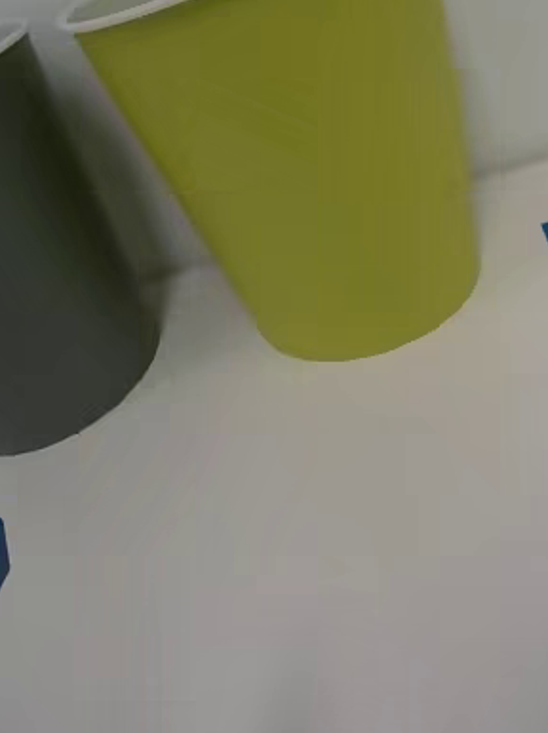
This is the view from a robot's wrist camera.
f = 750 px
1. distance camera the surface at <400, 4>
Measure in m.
The depth is 0.33 m.
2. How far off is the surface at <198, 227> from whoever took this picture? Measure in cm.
It's 43 cm away.
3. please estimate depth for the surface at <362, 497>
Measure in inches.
Looks like 15 in.
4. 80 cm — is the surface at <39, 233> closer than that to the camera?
Yes
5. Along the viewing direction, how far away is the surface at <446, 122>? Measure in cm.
Estimated at 39 cm.
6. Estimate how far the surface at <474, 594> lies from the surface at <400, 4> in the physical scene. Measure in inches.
Looks like 10 in.
